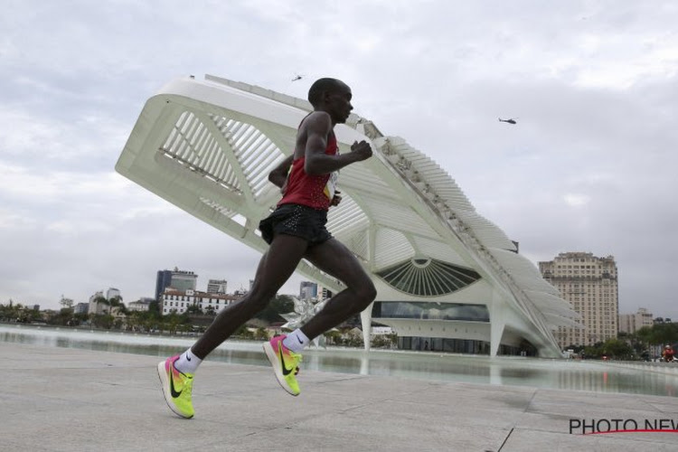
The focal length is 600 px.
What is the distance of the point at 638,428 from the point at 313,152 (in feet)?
9.11

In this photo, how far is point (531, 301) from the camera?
43.1 metres

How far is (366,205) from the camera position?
32688 mm

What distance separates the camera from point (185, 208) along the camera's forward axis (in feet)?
92.8

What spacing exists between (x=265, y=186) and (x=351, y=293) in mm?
24568

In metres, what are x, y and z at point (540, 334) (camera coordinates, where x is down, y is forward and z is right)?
(8.44, 47.22, 15.71)

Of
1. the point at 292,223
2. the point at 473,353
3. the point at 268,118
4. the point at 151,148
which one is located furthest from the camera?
the point at 473,353

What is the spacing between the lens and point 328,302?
3395mm

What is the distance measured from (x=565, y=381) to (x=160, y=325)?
73742mm

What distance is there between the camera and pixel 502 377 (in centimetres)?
1177

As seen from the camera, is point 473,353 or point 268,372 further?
point 473,353

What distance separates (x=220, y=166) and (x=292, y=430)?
79.8 feet

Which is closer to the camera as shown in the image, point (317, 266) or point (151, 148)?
point (317, 266)

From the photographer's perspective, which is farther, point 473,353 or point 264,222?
point 473,353

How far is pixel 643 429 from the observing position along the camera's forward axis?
3.84m

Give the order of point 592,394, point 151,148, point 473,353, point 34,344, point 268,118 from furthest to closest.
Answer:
point 473,353
point 151,148
point 268,118
point 34,344
point 592,394

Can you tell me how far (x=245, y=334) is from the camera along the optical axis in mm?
71125

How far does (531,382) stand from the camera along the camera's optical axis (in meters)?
10.4

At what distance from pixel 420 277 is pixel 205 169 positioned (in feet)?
82.6

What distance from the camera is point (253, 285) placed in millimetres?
3221

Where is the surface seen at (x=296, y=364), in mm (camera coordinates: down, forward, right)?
(746, 3250, -226)

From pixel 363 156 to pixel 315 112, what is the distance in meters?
0.46

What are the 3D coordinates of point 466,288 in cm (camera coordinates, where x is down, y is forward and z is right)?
(473, 4556, 957)
